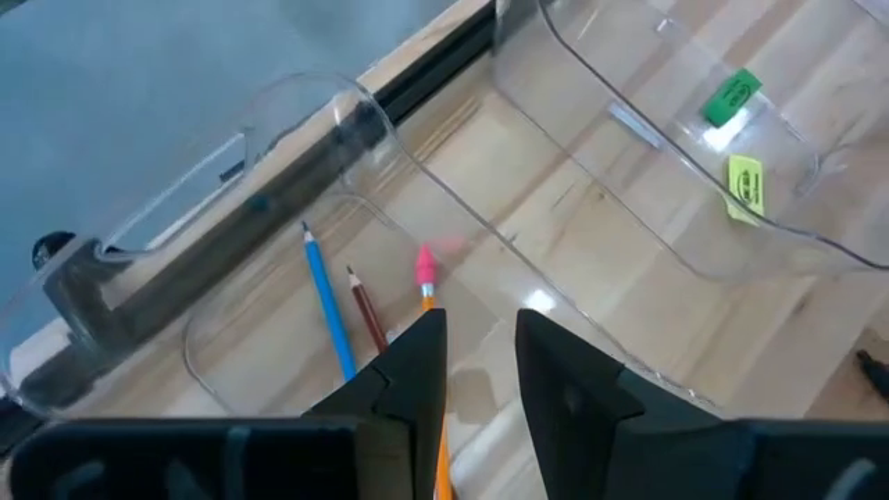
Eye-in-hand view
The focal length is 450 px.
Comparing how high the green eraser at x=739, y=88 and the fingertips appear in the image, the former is higher.
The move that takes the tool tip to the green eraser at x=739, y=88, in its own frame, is 0.205 metres right, 0.058 metres up and 0.256 metres forward.
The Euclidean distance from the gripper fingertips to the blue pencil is 0.188 metres.
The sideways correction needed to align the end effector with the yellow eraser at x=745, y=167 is 0.204 metres right.
